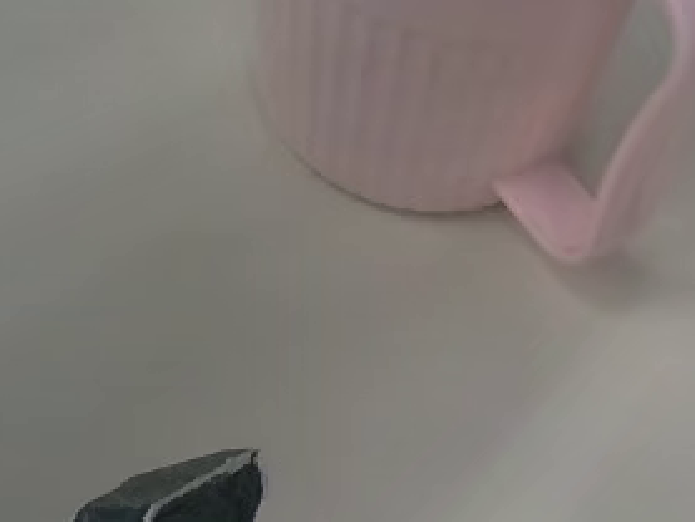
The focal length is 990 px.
(1) I want to know how far pixel (x=264, y=202) is from the camera.
Solution: 22.7 cm
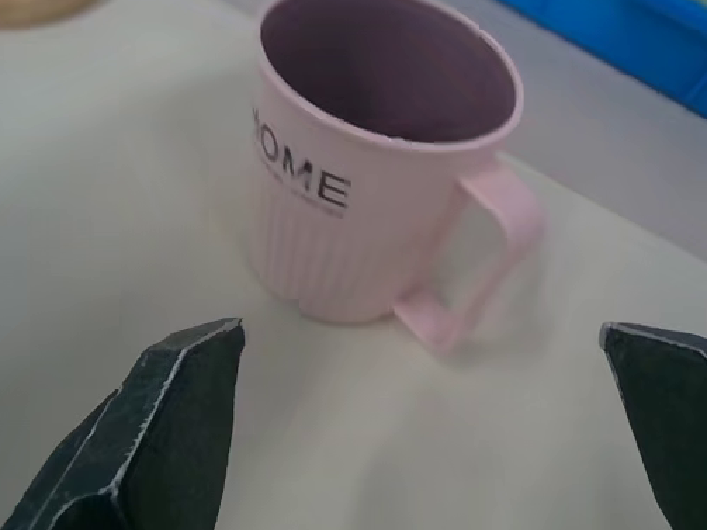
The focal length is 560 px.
(2) I want to know how far pixel (x=565, y=72) is from the camera.
Solution: 37.6 cm
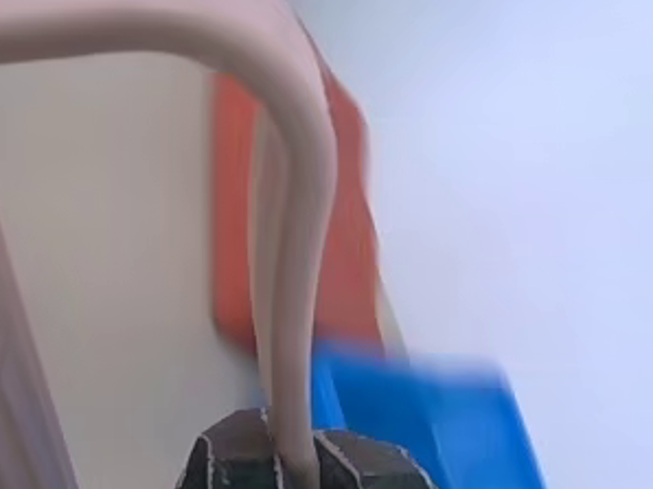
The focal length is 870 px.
(3) I want to know how far pixel (x=310, y=139) is from the camera.
Solution: 6.4 cm
